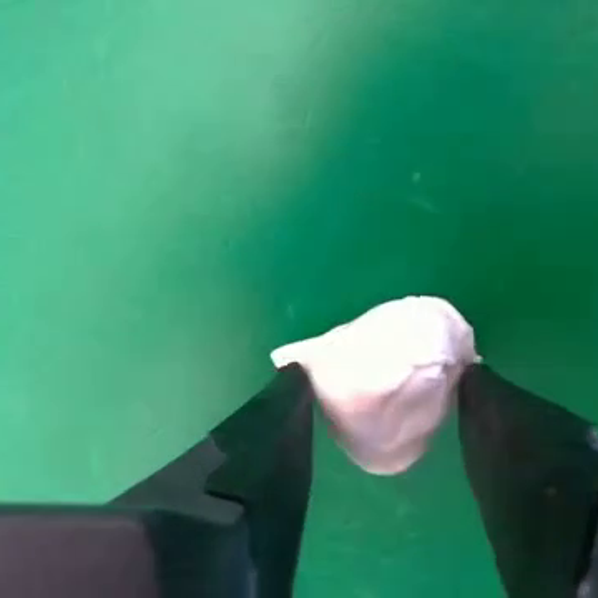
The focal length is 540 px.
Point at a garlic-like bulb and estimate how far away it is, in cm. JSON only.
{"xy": [381, 381], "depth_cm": 10.0}
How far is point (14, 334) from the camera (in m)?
0.125
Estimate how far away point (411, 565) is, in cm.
14.2
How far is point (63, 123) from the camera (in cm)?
10.7
